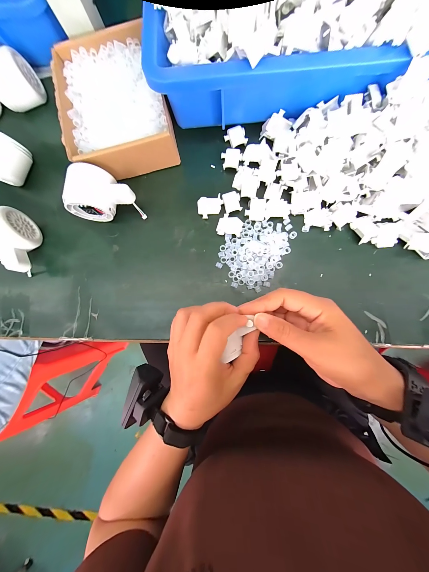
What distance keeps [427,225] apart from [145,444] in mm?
444

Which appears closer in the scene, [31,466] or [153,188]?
[153,188]

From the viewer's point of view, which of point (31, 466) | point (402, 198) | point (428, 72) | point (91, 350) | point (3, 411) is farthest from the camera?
point (31, 466)

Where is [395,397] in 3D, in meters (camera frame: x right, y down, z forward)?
(0.162, 0.099, 0.173)

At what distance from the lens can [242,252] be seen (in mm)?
256

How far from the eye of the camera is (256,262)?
0.830 feet

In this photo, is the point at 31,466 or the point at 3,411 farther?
the point at 31,466

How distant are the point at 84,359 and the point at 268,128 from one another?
0.939m

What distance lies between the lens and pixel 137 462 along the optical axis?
243 mm

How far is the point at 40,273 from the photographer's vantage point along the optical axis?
0.289 meters

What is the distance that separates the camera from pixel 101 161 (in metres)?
0.250

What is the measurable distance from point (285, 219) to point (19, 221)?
357 mm

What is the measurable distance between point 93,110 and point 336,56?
298 millimetres

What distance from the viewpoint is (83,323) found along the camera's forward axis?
0.269 m

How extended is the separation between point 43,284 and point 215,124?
34.0 centimetres

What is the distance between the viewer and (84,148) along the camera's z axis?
25.5cm

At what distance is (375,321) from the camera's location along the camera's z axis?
245 millimetres

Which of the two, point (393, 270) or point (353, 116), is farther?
point (393, 270)

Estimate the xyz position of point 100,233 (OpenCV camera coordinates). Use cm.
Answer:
(-16.6, -7.7, 28.2)

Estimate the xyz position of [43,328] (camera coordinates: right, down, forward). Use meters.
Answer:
(-0.242, 0.060, 0.274)

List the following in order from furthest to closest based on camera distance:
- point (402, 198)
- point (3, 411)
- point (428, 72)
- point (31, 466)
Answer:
point (31, 466) > point (3, 411) > point (402, 198) > point (428, 72)

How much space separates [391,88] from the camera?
0.205 m

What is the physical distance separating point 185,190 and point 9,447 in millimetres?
1618
